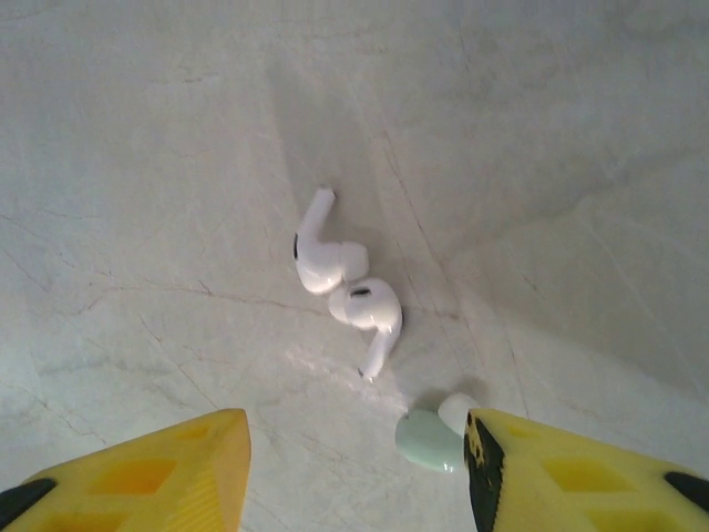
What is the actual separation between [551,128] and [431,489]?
11.4 centimetres

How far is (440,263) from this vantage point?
0.420 feet

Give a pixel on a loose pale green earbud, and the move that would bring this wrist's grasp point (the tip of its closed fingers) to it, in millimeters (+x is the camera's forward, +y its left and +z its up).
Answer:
(427, 439), offset (40, -22, -17)

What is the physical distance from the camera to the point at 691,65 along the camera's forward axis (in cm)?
9.6

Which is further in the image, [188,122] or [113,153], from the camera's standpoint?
[113,153]

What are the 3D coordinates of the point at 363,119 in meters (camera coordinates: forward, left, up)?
(0.132, -0.004, 0.045)

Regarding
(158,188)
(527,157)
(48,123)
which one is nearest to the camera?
(527,157)

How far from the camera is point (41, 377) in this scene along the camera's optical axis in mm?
237

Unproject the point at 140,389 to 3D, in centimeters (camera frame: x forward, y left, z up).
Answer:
(20.0, 9.7, -5.6)

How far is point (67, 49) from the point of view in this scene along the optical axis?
7.47 inches

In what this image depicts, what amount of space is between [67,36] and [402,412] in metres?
0.209

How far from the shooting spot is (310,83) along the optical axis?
0.139 m

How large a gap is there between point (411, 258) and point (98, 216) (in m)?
0.149

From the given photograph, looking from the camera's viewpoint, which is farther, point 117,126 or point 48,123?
point 48,123

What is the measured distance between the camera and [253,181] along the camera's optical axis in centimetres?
15.4

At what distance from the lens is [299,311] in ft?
0.503

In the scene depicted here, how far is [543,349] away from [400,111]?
7.9 centimetres

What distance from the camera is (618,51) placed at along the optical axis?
0.102 m
